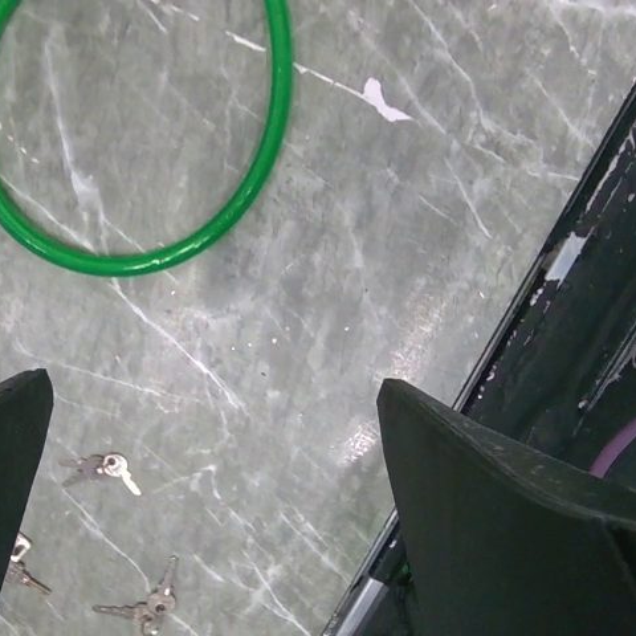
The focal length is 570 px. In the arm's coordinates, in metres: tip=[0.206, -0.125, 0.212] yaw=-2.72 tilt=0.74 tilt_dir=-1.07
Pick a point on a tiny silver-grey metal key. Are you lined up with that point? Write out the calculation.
Tiny silver-grey metal key: pixel (107, 610)
Going straight down, the gripper lands at: (253, 301)
Error right in the picture ≈ -0.099 m
Error up in the picture ≈ -0.219 m
Picture right, in the arm's axes = (cos(yaw), sin(yaw)) = (cos(-2.72), sin(-2.72)) = (-0.912, -0.409)
Picture up, in the arm's axes = (-sin(yaw), cos(yaw)) = (0.409, -0.912)
Move = error right × picture right + error up × picture up = -0.099 × (-0.912, -0.409) + (-0.219) × (0.409, -0.912) = (0.001, 0.240) m
New position = tip + move = (0.206, -0.125) + (0.001, 0.240) = (0.207, 0.115) m
Distance to move = √(0.001² + 0.240²) = 0.240 m
Lined up (within 0.02 m)? 0.240 ≥ 0.02, so no
